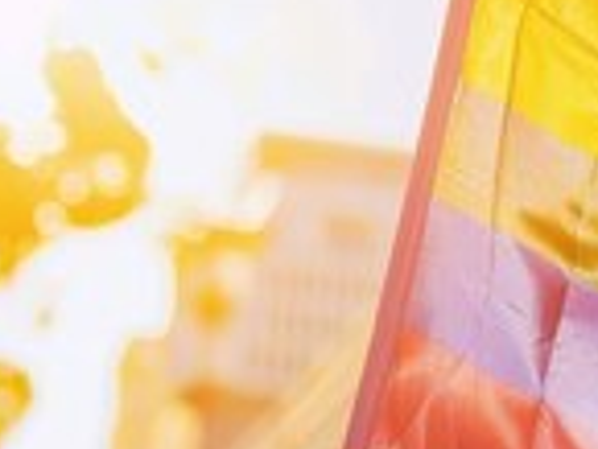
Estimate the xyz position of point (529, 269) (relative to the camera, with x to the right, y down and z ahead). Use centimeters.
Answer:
(51, 10, 555)

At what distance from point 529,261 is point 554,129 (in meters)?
0.31

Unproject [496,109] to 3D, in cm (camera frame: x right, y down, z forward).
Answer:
(44, -26, 555)

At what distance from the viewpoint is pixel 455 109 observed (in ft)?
18.0

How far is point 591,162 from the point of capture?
564 centimetres

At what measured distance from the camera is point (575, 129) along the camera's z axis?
5.62 meters

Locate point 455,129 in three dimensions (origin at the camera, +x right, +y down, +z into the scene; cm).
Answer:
(35, -21, 552)

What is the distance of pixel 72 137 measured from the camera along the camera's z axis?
1578cm

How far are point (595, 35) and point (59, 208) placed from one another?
10.8 meters

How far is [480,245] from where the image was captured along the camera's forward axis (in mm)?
5497

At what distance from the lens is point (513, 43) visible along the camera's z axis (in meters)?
5.57

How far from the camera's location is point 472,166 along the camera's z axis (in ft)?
18.2

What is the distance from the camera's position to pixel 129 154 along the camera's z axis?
1577 centimetres

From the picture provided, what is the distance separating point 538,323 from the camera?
5.53 m
